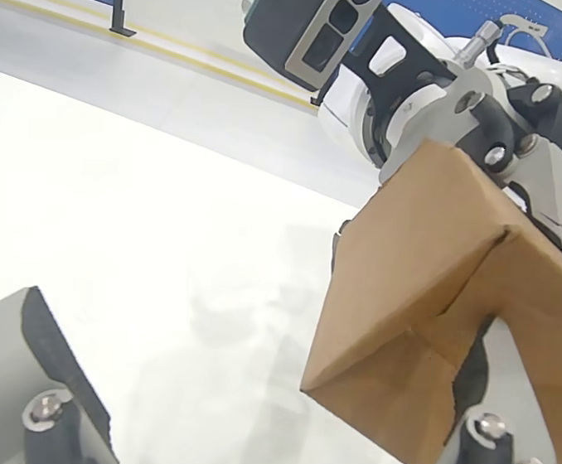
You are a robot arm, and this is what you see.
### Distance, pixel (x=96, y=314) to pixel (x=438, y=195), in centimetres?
26.5 cm.

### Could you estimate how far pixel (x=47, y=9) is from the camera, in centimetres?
271.2 cm.

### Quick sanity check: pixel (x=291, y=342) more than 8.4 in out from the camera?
Yes.

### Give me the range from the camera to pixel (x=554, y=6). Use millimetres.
2564 mm.

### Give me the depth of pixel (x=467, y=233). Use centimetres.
11.3 cm.

